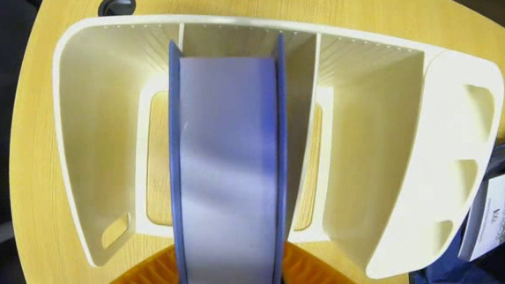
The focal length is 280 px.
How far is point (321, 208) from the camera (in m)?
0.317
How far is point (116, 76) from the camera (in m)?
0.221
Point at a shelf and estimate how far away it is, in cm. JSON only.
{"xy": [94, 157], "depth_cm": 20.2}
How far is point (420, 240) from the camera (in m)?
0.189
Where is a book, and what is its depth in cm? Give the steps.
Pixel: (226, 192)
Edges: (172, 204), (285, 204)
Span in the image = 285 - 172 = 113 px
Actual span ≈ 3.9 cm
Distance from the camera = focal length * actual span / span in the image = 280 * 3.9 / 113 = 9.7 cm
